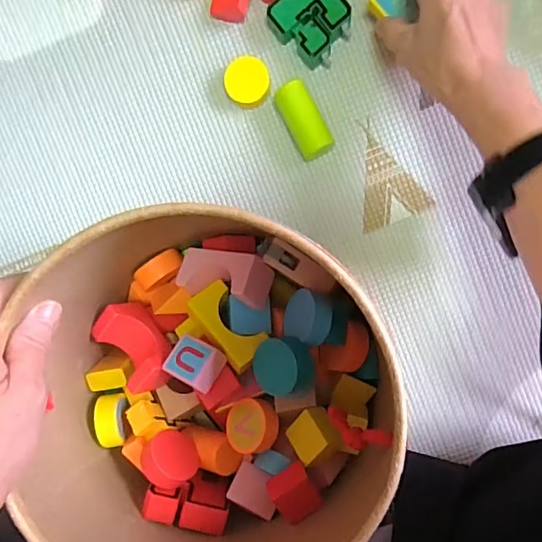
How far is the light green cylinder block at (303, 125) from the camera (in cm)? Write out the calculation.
Edges: (284, 83), (321, 156)
Actual span ≈ 7.1 cm
Span in pixels = √((321 − 284)² + (156 − 83)²) = 82 px
Focal length ≈ 480 px
Distance from the camera = focal length × actual span / span in pixels = 480 × 7.1 / 82 = 41.6 cm
